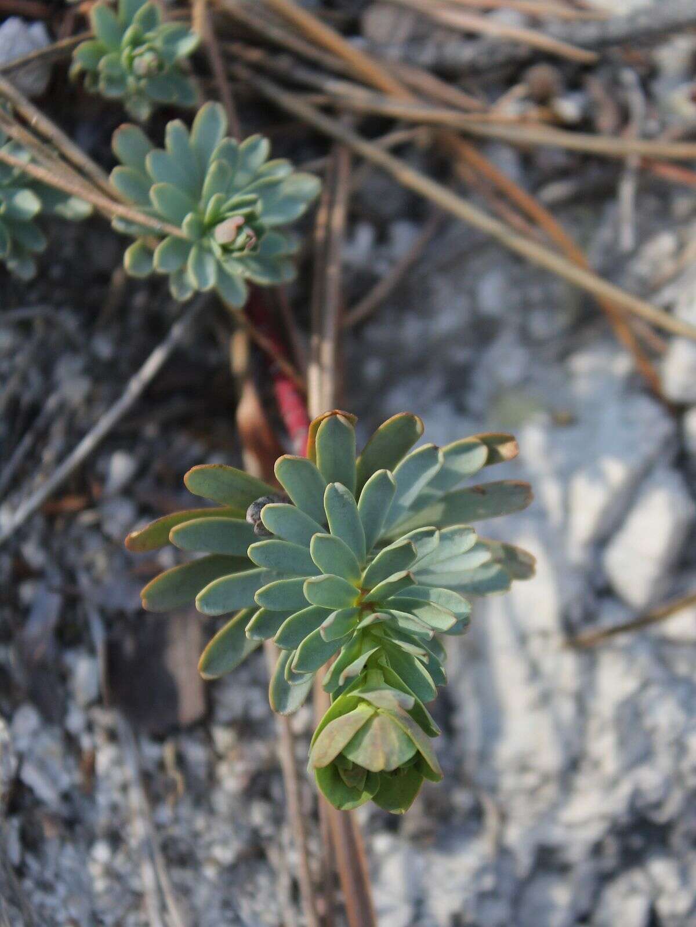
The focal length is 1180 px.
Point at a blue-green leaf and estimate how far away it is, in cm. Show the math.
Position in the image: (188, 581)
Edges: (143, 602), (245, 557)
Size in the image = sqrt((245 - 143)**2 + (602 - 557)**2) = 111 px
Physical size ~ 1.6 cm
Depth = focal length * physical size / size in the image = 1180 * 1.6 / 111 = 17.0 cm
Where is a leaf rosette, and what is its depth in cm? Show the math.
Position in the image: (350, 586)
Edges: (347, 806), (350, 416)
Size in the image = sqrt((350 - 347)**2 + (806 - 416)**2) = 390 px
Physical size ~ 5.2 cm
Depth = focal length * physical size / size in the image = 1180 * 5.2 / 390 = 15.7 cm
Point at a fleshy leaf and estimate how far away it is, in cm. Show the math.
Position in the image: (170, 522)
Edges: (125, 543), (241, 509)
Size in the image = sqrt((241 - 125)**2 + (543 - 509)**2) = 121 px
Physical size ~ 1.7 cm
Depth = focal length * physical size / size in the image = 1180 * 1.7 / 121 = 16.6 cm
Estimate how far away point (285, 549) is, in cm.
15.6
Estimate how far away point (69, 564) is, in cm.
19.8
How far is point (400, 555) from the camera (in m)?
0.152
